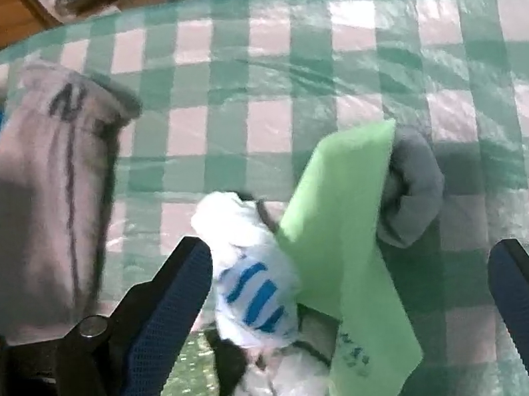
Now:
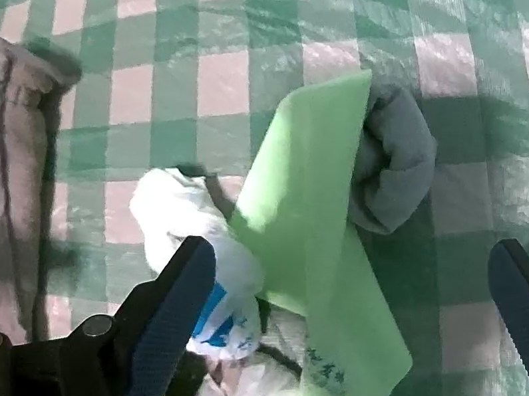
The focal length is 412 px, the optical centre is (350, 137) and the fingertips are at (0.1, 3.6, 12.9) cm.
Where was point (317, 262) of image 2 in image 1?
[350, 270]
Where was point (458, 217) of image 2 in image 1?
[461, 238]
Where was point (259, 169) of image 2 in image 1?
[299, 197]
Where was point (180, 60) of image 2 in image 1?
[232, 105]
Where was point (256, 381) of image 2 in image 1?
[294, 367]
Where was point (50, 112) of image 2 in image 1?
[111, 141]
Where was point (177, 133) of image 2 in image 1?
[229, 165]
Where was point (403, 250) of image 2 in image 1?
[416, 262]
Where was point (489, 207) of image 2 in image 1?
[486, 230]
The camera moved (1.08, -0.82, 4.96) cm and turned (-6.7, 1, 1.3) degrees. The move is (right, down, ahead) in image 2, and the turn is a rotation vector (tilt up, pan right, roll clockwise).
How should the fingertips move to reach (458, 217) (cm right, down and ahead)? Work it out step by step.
In image 1: (461, 238)
Lens distortion: too large to triangulate
Depth: about 19.1 cm
Right of the camera: about 5.2 cm
Down from the camera: about 3.9 cm
From the fingertips = (right, down, depth) - fingertips = (5.2, 3.9, 19.1) - (0.1, 3.6, 12.9) = (5.1, 0.3, 6.2) cm
If I closed now, would that point be between the fingertips? no
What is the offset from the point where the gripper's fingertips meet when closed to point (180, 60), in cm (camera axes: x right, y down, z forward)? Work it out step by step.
In image 1: (232, 105)
Lens distortion: too large to triangulate
Depth: about 21.8 cm
Right of the camera: about -9.7 cm
Down from the camera: about -4.4 cm
From the fingertips = (right, down, depth) - fingertips = (-9.7, -4.4, 21.8) - (0.1, 3.6, 12.9) = (-9.8, -8.0, 8.9) cm
If I closed now, would that point be between the fingertips? no
